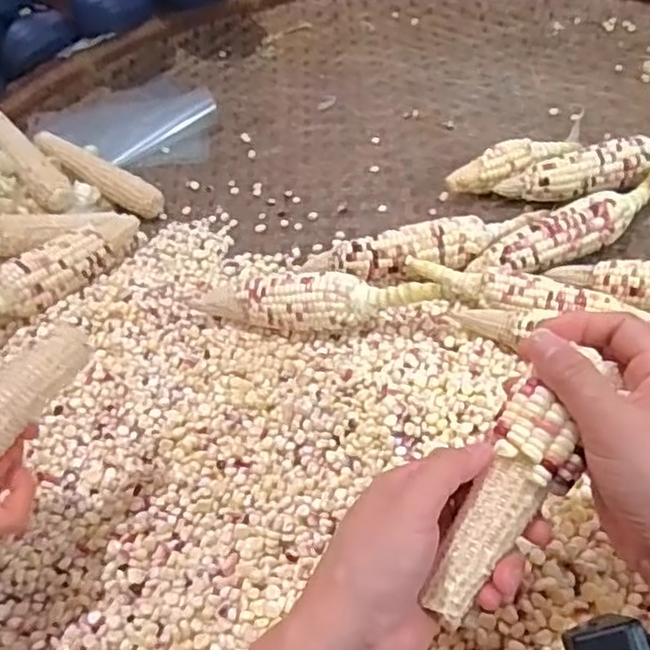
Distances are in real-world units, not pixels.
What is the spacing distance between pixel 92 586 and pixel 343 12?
38.37 inches

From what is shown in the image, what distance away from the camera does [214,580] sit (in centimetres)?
44.5

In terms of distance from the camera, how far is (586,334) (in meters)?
0.325

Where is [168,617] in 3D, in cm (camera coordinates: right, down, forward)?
(-10.5, 19.9, 43.6)

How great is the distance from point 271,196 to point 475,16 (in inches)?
19.85

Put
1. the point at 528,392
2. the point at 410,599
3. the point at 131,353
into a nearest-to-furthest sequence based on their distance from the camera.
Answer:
1. the point at 410,599
2. the point at 528,392
3. the point at 131,353

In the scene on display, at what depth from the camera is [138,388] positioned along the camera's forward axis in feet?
1.986

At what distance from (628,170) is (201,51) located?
2.335 feet

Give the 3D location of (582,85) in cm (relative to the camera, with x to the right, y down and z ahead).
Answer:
(34.4, -31.1, 89.2)

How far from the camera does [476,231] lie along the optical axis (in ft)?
2.086

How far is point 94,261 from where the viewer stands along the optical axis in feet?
2.424

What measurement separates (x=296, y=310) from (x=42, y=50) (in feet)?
2.116

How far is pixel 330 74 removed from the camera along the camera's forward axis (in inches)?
40.87

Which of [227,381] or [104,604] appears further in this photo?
[227,381]

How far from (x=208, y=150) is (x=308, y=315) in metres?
0.445

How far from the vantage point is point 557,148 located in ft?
2.448

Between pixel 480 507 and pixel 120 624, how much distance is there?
280 mm

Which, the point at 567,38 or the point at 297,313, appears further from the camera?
the point at 567,38

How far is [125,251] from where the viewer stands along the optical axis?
0.790 m

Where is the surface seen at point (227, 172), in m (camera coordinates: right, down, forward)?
(-0.121, -0.189, 0.897)

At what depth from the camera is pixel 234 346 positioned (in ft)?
2.008

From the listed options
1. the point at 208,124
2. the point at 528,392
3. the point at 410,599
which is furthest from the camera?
the point at 208,124

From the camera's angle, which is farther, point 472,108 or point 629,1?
point 629,1
